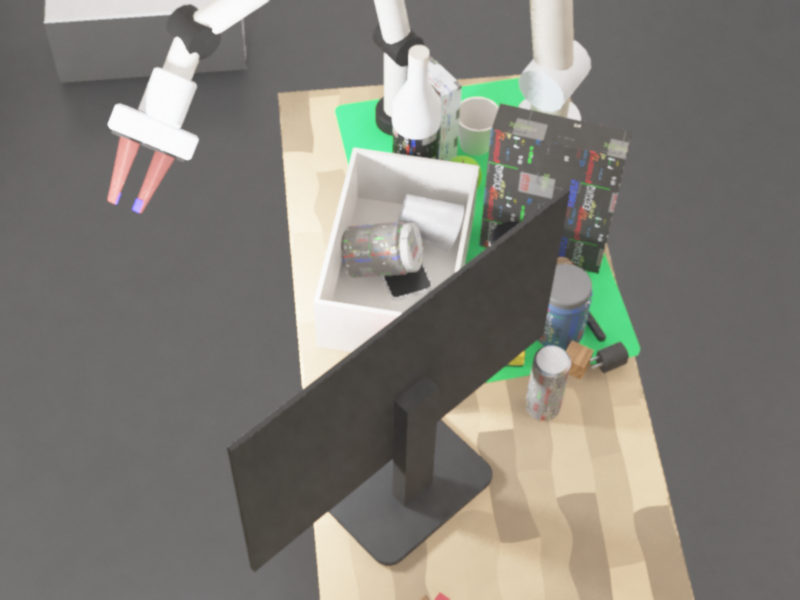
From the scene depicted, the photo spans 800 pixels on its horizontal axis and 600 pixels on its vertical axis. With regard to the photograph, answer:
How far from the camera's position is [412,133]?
2.101 meters

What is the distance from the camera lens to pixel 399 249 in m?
2.060

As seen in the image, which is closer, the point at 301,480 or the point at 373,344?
the point at 373,344

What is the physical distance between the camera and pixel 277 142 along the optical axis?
11.174 feet

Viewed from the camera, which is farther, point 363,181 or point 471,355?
point 363,181

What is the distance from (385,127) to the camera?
229.4cm

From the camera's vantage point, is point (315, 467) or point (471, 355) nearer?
point (315, 467)

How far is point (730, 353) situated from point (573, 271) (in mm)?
1190

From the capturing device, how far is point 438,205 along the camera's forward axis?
212.3 centimetres

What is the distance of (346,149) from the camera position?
2.293 m

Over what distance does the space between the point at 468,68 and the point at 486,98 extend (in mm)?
1223

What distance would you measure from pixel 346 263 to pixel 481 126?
391 millimetres

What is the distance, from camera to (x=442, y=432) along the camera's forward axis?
1981 mm

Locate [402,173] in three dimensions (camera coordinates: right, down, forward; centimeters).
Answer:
(0.4, -20.2, 215.9)

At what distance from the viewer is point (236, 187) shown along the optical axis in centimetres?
332.3

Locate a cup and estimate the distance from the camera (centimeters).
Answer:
(433,220), 211.2 centimeters

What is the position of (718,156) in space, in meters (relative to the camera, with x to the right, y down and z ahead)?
(0.800, -0.361, 3.399)

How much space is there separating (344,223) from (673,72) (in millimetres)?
1715
